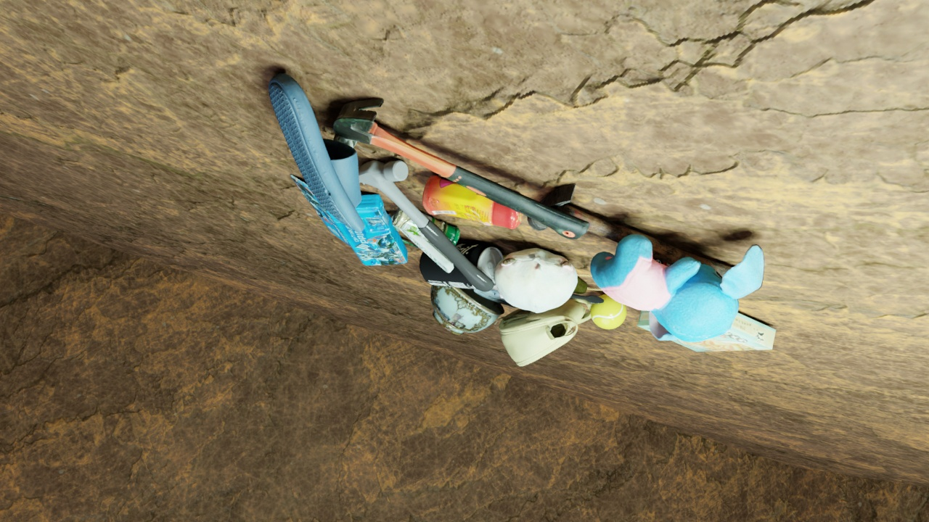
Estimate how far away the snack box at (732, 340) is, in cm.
118.1
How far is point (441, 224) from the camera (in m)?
1.073
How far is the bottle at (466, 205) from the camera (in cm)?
90.5
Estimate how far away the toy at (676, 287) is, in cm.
85.9
